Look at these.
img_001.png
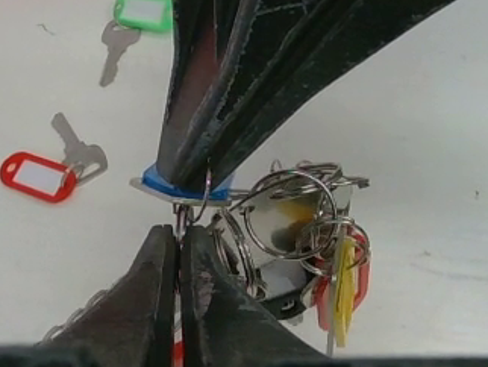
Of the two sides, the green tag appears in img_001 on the left.
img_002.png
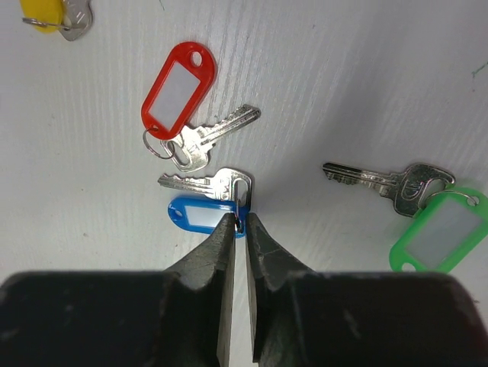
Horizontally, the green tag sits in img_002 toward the right.
